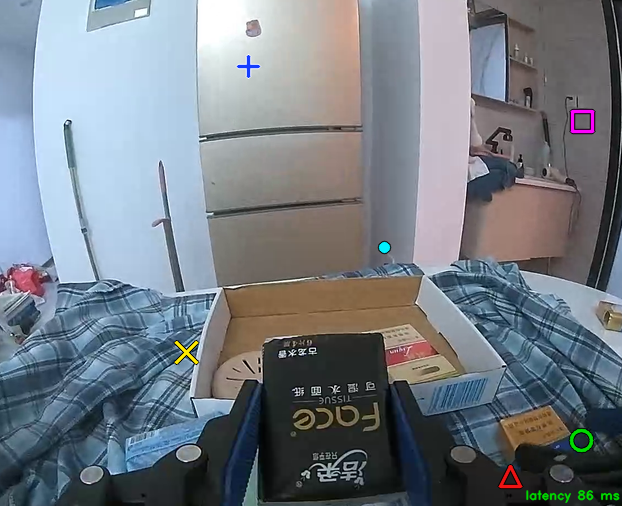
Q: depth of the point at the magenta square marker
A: 1440 mm
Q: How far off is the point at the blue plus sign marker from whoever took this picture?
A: 938 mm
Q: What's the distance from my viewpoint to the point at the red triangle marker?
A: 57 mm
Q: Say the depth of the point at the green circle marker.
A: 168 mm
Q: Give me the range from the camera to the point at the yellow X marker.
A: 328 mm
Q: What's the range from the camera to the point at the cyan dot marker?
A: 1648 mm
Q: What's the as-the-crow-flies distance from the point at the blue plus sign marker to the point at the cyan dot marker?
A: 1058 mm
